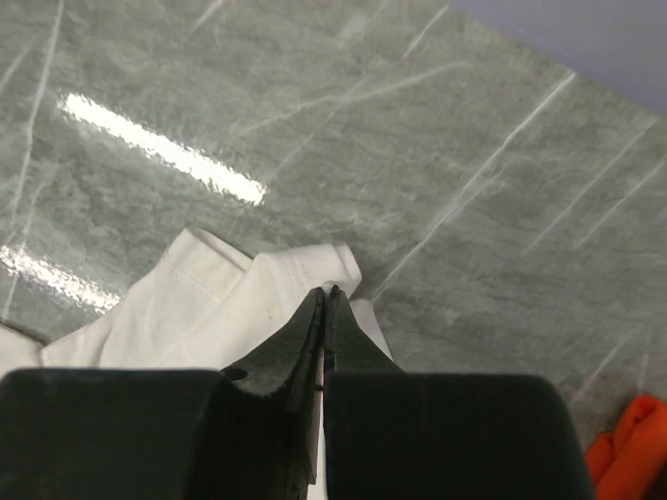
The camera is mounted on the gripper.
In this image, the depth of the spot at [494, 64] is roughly 19.3 centimetres.
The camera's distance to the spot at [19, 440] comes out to 3.1 centimetres.
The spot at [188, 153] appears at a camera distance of 19.6 centimetres.
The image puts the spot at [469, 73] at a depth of 19.4 centimetres.
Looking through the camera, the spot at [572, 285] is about 20.2 centimetres away.
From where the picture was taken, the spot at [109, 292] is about 20.1 centimetres away.
